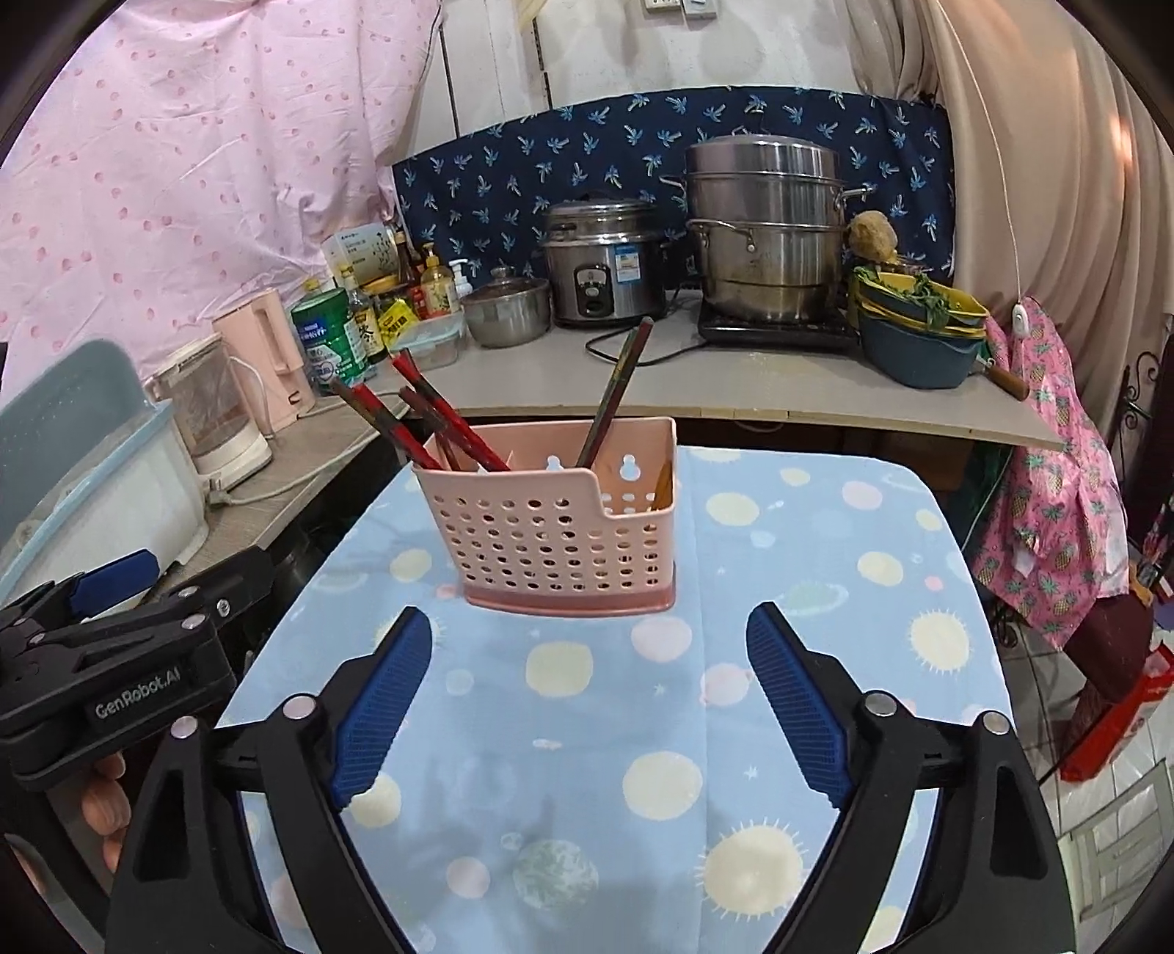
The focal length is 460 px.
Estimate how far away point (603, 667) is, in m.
0.324
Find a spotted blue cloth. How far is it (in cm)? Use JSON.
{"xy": [585, 787], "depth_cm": 25.1}
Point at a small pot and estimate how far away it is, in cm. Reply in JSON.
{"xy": [507, 312], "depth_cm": 82.7}
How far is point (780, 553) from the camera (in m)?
0.391
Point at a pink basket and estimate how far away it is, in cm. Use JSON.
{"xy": [540, 538], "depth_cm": 32.4}
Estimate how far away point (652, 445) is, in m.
0.336
